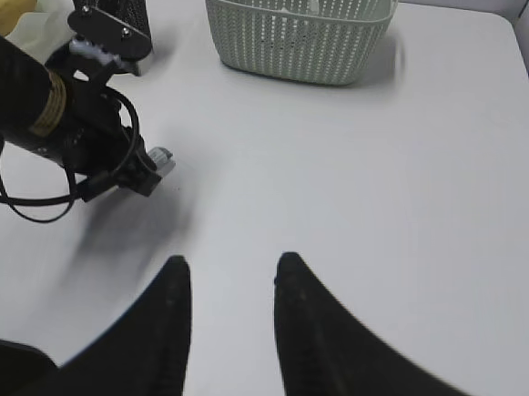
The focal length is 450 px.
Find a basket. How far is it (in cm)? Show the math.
Location: (305, 38)
Edges: (213, 40), (379, 40)
Size in pixels = 379 - 213 = 166 px
True size ~ 17.5 cm
Distance = focal length * true size / size in pixels = 450 * 17.5 / 166 = 47.4 cm
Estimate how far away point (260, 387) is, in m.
0.309
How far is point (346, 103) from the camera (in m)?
0.486
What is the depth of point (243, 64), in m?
0.502
